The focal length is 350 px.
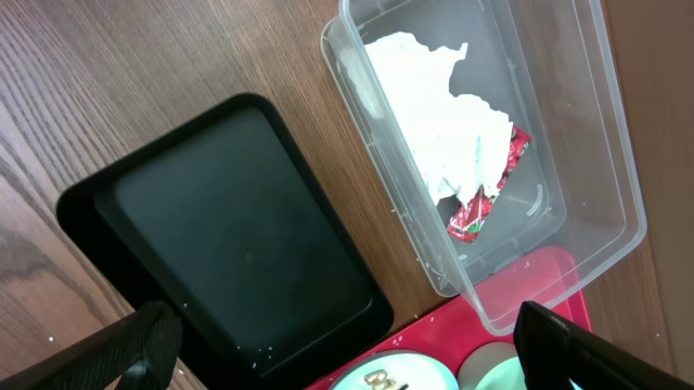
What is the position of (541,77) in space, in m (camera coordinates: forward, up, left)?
(0.366, 0.124, -0.203)

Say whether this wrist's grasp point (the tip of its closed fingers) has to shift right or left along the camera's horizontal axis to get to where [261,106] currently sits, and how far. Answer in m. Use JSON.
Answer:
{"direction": "left", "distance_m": 0.076}

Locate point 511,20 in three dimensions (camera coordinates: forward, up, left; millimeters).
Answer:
(360, 182, -169)

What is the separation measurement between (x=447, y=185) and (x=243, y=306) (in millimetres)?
240

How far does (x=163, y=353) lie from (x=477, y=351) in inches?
17.12

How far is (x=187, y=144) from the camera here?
31.2 cm

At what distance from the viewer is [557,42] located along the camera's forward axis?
315 millimetres

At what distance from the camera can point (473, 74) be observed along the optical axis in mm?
366

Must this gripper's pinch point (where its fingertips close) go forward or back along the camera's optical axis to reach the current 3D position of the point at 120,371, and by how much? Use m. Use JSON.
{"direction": "back", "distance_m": 0.023}

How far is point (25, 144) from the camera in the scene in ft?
0.94

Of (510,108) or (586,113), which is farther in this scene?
(510,108)

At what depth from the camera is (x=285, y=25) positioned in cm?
31.4

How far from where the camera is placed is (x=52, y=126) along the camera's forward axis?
28.7cm

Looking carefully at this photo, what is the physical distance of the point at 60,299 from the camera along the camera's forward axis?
0.32 m

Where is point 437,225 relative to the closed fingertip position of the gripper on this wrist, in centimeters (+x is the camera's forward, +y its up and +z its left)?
(17.9, 1.0, -7.1)

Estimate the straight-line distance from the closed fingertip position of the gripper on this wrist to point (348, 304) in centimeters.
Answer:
30.1

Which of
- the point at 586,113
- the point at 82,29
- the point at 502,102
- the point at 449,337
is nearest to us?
the point at 82,29

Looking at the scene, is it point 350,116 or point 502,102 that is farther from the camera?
point 502,102

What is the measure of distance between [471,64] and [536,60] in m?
0.07

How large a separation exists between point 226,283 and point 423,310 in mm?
225

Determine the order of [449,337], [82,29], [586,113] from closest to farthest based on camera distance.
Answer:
1. [82,29]
2. [586,113]
3. [449,337]

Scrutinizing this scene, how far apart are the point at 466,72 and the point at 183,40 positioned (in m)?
0.27

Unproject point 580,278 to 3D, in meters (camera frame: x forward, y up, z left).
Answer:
(0.322, -0.077, -0.215)

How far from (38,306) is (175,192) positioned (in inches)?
6.23

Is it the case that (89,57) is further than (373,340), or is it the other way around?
(373,340)

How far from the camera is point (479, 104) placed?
342 mm

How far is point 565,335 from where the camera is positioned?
0.240 ft
